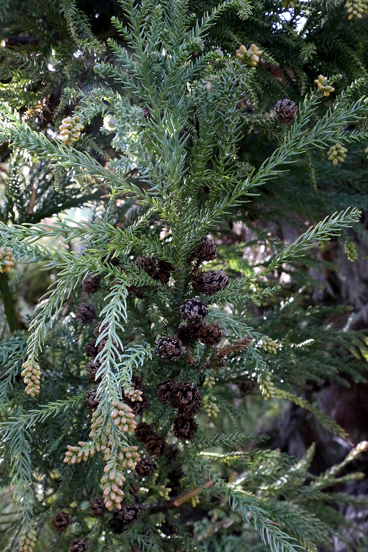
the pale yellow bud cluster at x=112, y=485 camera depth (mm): 331
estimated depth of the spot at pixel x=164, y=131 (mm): 403
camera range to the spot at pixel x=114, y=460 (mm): 338
